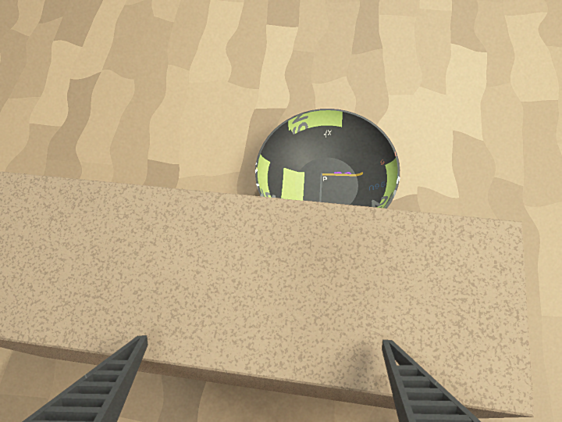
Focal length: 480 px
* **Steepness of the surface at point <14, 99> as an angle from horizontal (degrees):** 0°
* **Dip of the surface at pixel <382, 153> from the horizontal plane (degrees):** 51°
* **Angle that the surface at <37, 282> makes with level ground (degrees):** 0°
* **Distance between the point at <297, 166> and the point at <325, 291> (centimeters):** 16 cm
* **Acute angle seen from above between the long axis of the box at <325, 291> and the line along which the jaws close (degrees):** 7°
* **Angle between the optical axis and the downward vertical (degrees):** 24°
